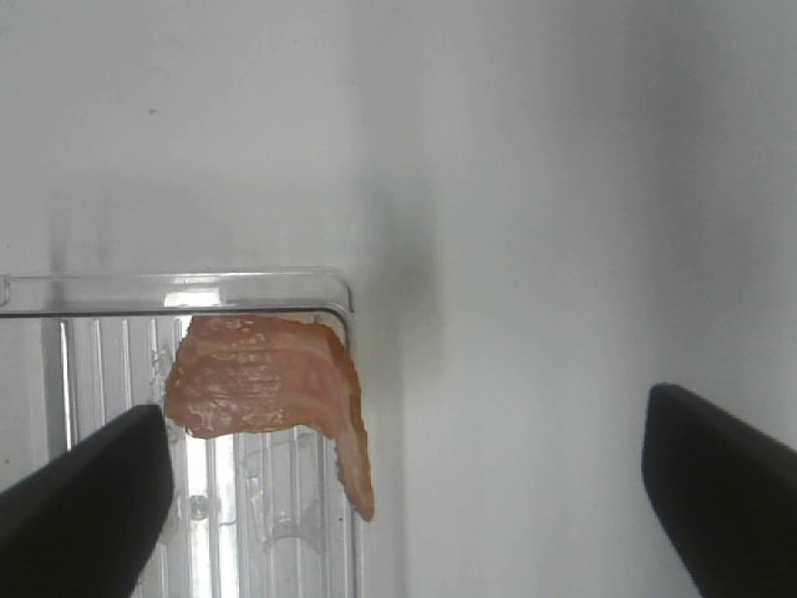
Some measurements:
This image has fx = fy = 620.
The fingertips would draw even with the bacon after a forward move of 116mm.
Relative to the gripper, the bacon is on the left.
